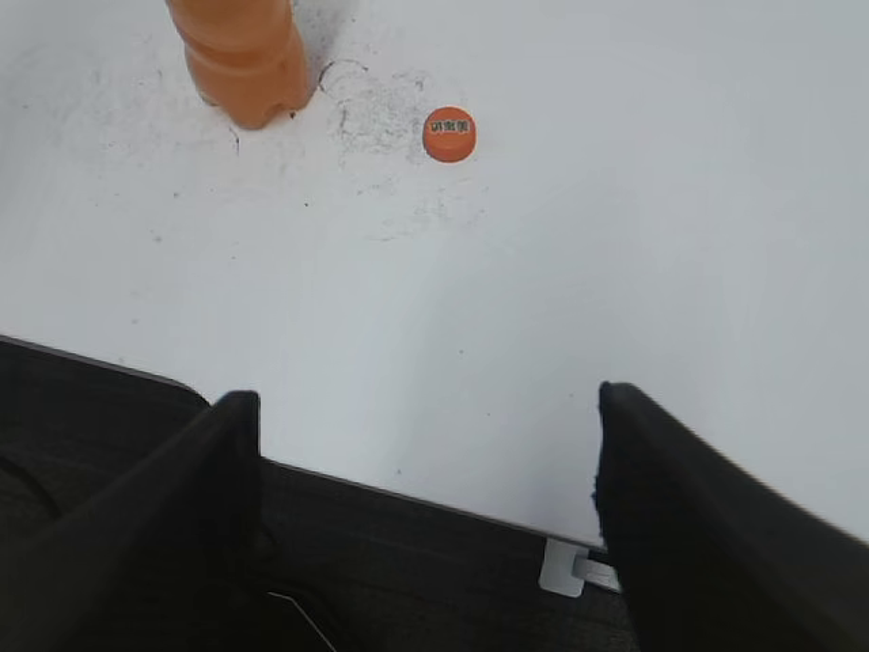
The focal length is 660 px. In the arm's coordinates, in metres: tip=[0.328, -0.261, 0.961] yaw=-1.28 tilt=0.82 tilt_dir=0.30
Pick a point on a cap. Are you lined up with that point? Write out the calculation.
Cap: at (450, 135)
Spot straight below the gripper: (427, 561)
Error right in the picture: about 0.014 m
Error up in the picture: about 0.191 m
Picture right, in the arm's axes = (cos(yaw), sin(yaw)) = (cos(-1.28), sin(-1.28)) = (0.287, -0.958)
Picture up, in the arm's axes = (-sin(yaw), cos(yaw)) = (0.958, 0.287)
Move = error right * picture right + error up * picture up = 0.014 * (0.287, -0.958) + 0.191 * (0.958, 0.287) = (0.187, 0.041) m
Target = tip + move = (0.328, -0.261) + (0.187, 0.041) = (0.515, -0.220) m
Length of the move = sqrt(0.187^2 + 0.041^2) = 0.191 m
Lined up (within 0.02 m)? 0.191 >= 0.02, so no
